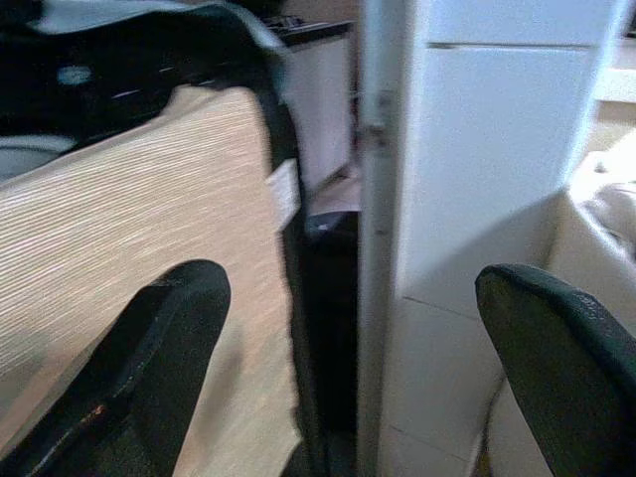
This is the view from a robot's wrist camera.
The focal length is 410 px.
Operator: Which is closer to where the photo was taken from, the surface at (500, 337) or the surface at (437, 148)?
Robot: the surface at (500, 337)
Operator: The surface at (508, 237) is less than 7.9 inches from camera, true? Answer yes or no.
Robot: no
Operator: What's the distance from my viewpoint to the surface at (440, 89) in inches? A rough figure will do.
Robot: ~13 inches
